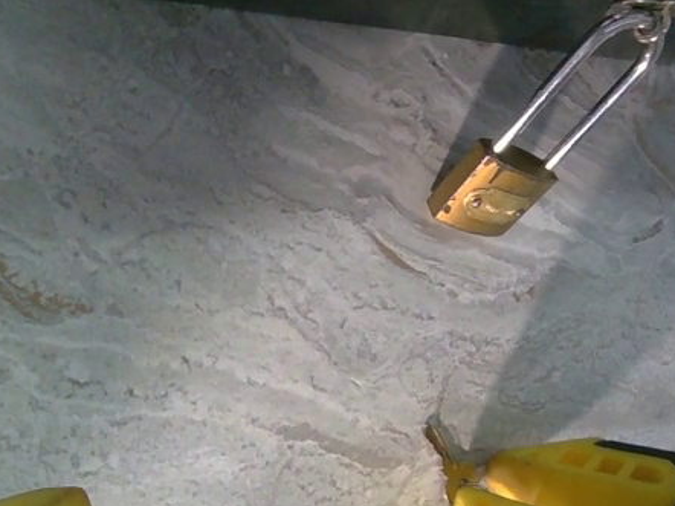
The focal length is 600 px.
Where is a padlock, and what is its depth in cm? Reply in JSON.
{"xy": [500, 181], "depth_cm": 16.5}
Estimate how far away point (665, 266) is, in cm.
26.8
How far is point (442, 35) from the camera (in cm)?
17.5
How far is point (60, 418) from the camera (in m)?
0.13
